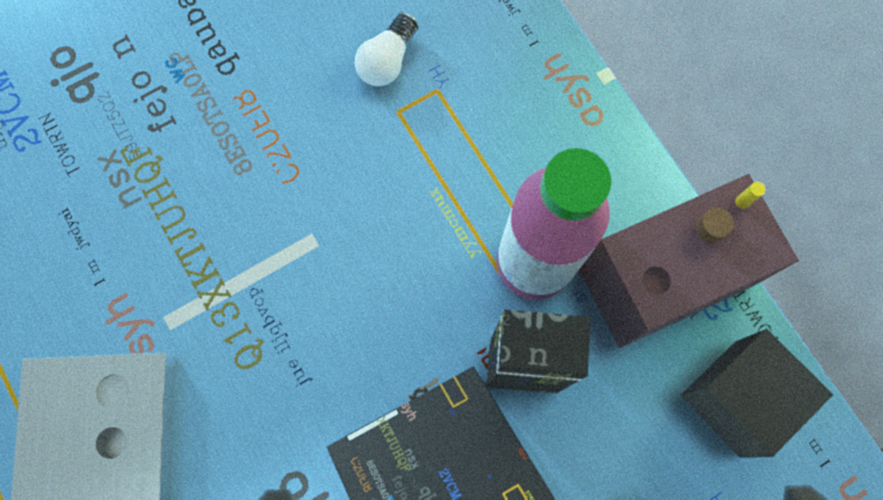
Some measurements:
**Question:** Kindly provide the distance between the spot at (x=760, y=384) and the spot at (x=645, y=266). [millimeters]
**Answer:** Approx. 91 millimetres.

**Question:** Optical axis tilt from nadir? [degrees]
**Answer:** Approx. 15 deg.

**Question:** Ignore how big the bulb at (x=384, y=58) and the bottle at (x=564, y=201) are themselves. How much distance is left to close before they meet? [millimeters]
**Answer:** Approx. 122 millimetres.

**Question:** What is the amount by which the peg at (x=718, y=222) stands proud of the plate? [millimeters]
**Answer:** Approx. 12 millimetres.

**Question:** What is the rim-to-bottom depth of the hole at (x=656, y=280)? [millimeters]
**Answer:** Approx. 4 millimetres.

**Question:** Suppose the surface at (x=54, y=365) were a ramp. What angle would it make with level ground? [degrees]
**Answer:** Approx. 0 deg.

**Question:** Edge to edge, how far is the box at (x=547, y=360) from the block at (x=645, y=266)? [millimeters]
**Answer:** Approx. 32 millimetres.

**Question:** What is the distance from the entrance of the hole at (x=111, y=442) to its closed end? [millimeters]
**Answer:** Approx. 14 millimetres.

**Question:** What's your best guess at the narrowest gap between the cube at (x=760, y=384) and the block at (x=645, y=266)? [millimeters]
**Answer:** Approx. 25 millimetres.

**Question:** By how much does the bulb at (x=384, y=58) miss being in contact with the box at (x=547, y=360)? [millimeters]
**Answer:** Approx. 174 millimetres.

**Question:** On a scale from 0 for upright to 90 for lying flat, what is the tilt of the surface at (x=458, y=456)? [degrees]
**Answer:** Approx. 66 deg.

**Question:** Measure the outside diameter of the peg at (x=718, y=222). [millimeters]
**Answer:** Approx. 16 millimetres.

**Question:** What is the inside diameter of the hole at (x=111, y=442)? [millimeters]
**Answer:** Approx. 17 millimetres.

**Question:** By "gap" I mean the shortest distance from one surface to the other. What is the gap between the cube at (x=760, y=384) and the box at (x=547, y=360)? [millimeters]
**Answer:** Approx. 73 millimetres.

